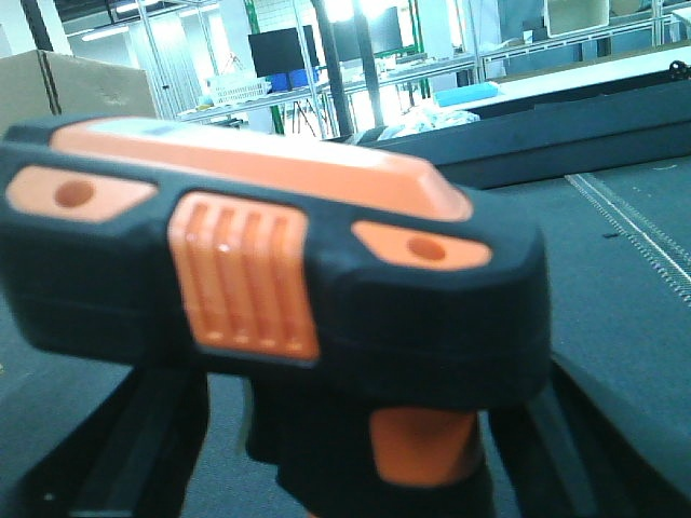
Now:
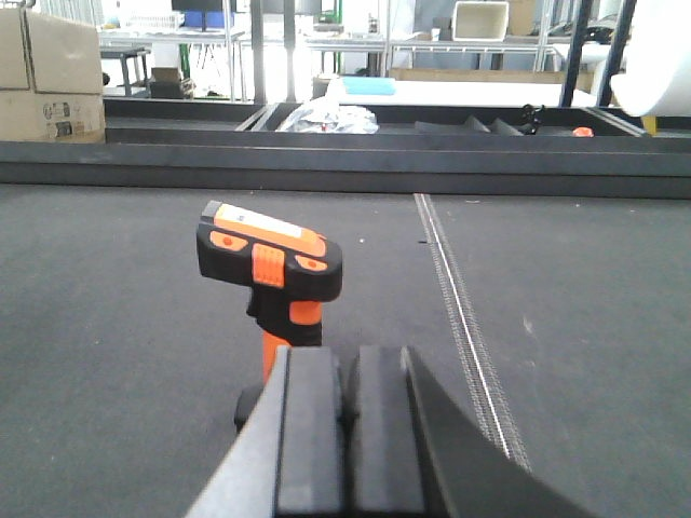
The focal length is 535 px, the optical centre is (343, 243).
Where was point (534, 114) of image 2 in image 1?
[687, 72]
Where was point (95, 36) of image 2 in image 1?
[143, 79]
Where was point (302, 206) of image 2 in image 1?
hidden
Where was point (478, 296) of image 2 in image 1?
out of view
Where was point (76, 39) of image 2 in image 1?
[118, 83]
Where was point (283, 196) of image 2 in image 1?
hidden
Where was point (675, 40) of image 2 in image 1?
out of view
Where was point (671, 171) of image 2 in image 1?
out of view
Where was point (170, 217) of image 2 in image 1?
hidden
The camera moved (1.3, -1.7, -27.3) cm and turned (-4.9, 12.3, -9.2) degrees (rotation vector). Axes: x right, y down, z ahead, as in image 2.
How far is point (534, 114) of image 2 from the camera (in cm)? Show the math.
Same point in image 1: (687, 72)
Lens distortion: small
Without the rotation = (687, 72) rotated by (4.9, -12.3, 9.2) degrees = (572, 86)
Disparity in x = 572 - 534 = 38 px
Pixels from centre = 572 - 343 = 229 px
Depth = (focal length × move right - pixels from centre × move ahead) / disparity = (535 × 1.3 - 229 × (-27.3)) / 38 = (695.5 - (-6251.7)) / 38 = 6947.2 / 38 = 182.8 cm
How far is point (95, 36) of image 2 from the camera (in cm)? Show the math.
Same point in image 1: (143, 79)
Lens distortion: small
Without the rotation = (143, 79) rotated by (4.9, -12.3, 9.2) degrees = (27, -39)
Disparity in y = -39 - 36 = -75 px
Pixels from centre = -39 - 243 = -282 px
Depth = (focal length × move down - pixels from centre × move ahead) / disparity = (535 × (-1.7) - (-282) × (-27.3)) / (-75) = (-909.5 - 7698.6) / (-75) = -8608.1 / (-75) = 114.8 cm
